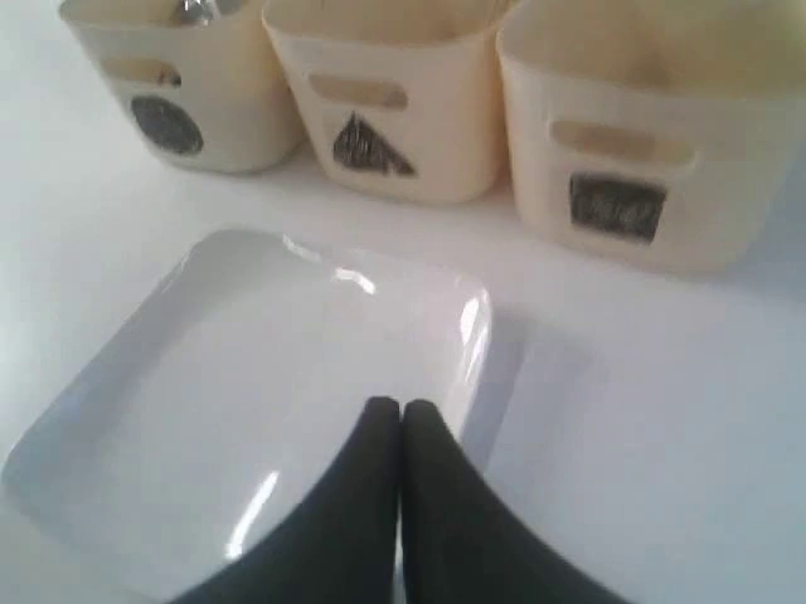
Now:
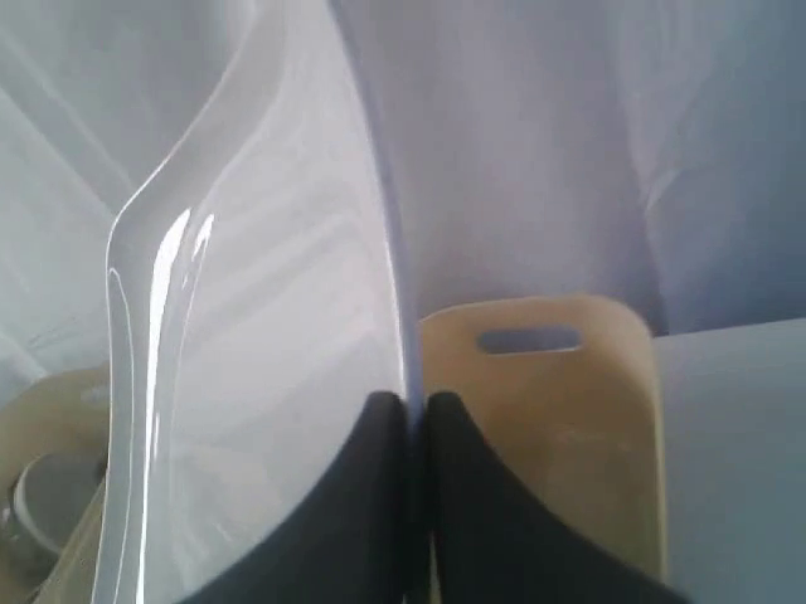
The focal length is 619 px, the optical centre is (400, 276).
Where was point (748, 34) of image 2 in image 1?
out of view
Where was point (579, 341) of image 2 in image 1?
out of view
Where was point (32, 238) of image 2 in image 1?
out of view
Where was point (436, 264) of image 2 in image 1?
out of view
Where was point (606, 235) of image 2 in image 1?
out of view
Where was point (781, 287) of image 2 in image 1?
out of view
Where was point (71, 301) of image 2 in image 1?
out of view
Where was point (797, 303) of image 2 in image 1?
out of view
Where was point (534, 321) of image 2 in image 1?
out of view
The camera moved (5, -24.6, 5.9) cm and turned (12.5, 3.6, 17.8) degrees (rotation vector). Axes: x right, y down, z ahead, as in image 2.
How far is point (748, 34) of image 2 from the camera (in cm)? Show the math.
Same point in image 1: out of view, so can't triangulate
Depth ≈ 43.8 cm
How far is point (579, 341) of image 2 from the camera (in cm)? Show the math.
Same point in image 1: out of view, so can't triangulate
Depth ≈ 45.3 cm
